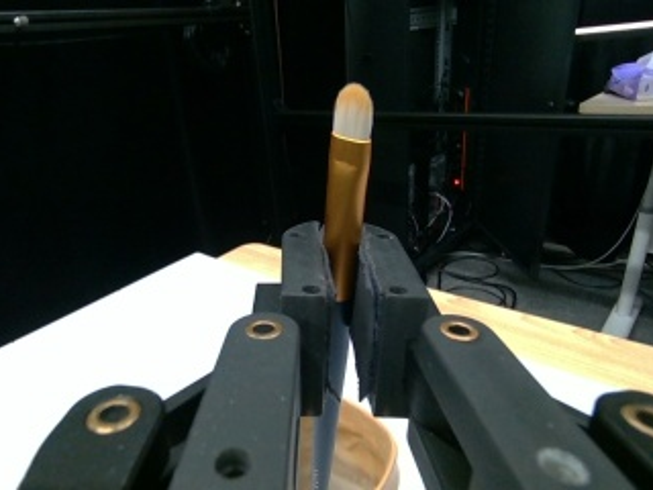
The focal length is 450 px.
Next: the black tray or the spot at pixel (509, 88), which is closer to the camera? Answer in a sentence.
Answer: I can't answer that: there isn't a black tray in the photo.
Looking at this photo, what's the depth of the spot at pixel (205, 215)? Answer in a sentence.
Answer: The depth of the spot at pixel (205, 215) is 1.5 metres.
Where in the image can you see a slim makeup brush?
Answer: (349, 172)
